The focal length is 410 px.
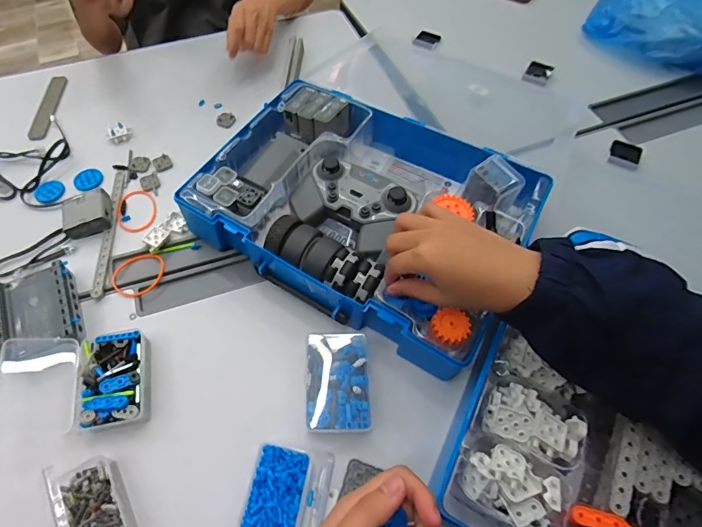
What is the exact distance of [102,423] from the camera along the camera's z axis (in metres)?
0.373

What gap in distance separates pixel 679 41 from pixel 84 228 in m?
0.890

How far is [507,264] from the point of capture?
0.336 meters

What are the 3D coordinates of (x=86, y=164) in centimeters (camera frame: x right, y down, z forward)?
(-38.4, -14.3, 56.3)

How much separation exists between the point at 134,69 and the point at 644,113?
821 millimetres

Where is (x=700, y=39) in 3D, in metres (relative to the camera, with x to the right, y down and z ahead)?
(0.503, -0.325, 0.661)

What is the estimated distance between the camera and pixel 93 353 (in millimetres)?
402

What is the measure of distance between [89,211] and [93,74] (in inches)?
14.05

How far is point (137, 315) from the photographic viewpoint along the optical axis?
1.485 ft

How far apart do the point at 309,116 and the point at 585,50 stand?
549 mm

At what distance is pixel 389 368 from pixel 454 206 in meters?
0.191

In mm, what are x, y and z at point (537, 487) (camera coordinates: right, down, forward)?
(145, 177, 346)

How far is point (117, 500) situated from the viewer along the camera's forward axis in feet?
1.123

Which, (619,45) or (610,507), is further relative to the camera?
(619,45)

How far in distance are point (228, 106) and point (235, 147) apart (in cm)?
17.0

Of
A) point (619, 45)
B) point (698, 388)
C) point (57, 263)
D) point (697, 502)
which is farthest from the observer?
point (619, 45)

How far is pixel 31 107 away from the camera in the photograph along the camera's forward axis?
615mm

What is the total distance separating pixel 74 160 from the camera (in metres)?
0.564

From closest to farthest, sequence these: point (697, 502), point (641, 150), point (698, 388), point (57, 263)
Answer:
point (698, 388) < point (697, 502) < point (57, 263) < point (641, 150)

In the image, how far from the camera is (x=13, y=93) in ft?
2.084

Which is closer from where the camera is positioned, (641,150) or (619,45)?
(641,150)

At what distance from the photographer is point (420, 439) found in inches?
16.20

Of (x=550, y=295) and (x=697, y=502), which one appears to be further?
(x=697, y=502)
